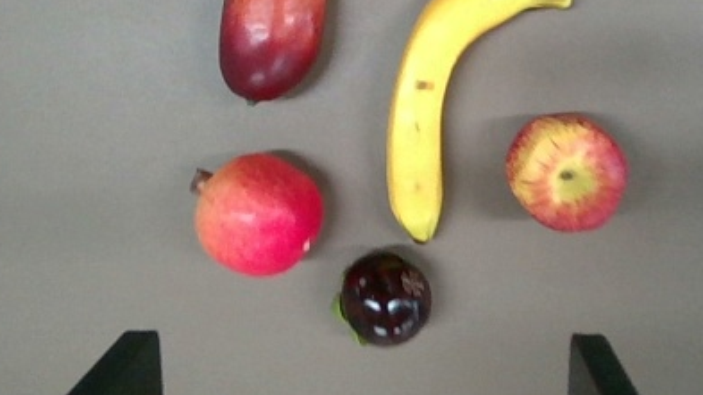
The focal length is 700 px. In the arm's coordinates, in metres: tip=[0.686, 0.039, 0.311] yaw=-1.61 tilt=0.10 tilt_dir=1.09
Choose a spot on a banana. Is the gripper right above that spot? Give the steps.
Banana: pixel (476, 2)
Spot straight below the gripper: (431, 185)
Error right in the image: about 0.030 m
Error up in the image: about 0.114 m
Image right, in the arm's axes = (cos(yaw), sin(yaw)) = (cos(-1.61), sin(-1.61)) = (-0.039, -0.999)
Image up, in the arm's axes = (-sin(yaw), cos(yaw)) = (0.999, -0.039)
Move = error right * image right + error up * image up = 0.030 * (-0.039, -0.999) + 0.114 * (0.999, -0.039) = (0.113, -0.034) m
Target = tip + move = (0.686, 0.039) + (0.113, -0.034) = (0.799, 0.005) m
Distance to move = sqrt(0.113^2 + (-0.034)^2) = 0.118 m
Lined up (within 0.02 m)? 0.118 >= 0.02, so no
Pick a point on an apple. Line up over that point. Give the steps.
Apple: pixel (567, 170)
Spot straight below the gripper: (431, 185)
Error right in the image: about 0.082 m
Error up in the image: about 0.012 m
Image right, in the arm's axes = (cos(yaw), sin(yaw)) = (cos(-1.61), sin(-1.61)) = (-0.039, -0.999)
Image up, in the arm's axes = (-sin(yaw), cos(yaw)) = (0.999, -0.039)
Move = error right * image right + error up * image up = 0.082 * (-0.039, -0.999) + 0.012 * (0.999, -0.039) = (0.009, -0.082) m
Target = tip + move = (0.686, 0.039) + (0.009, -0.082) = (0.695, -0.043) m
Distance to move = sqrt(0.009^2 + (-0.082)^2) = 0.082 m
Already lined up (within 0.02 m)? 0.082 >= 0.02, so no
